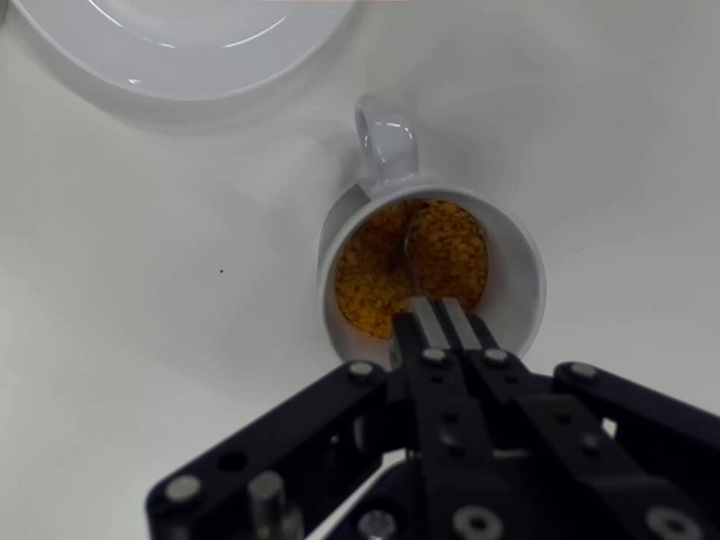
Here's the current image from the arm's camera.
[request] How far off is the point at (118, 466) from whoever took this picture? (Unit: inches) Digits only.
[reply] 12.5
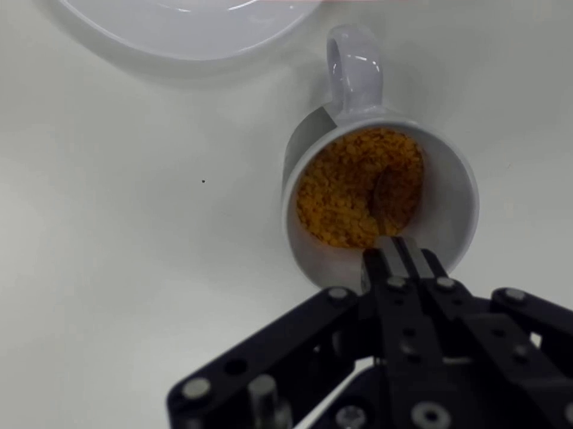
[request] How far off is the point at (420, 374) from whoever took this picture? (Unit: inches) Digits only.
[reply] 3.1
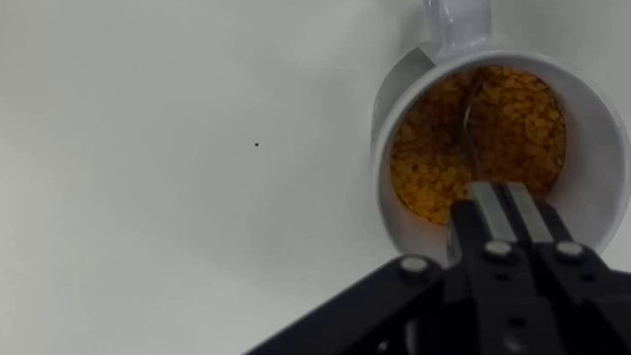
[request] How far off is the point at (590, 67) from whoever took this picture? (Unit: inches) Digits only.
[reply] 10.9
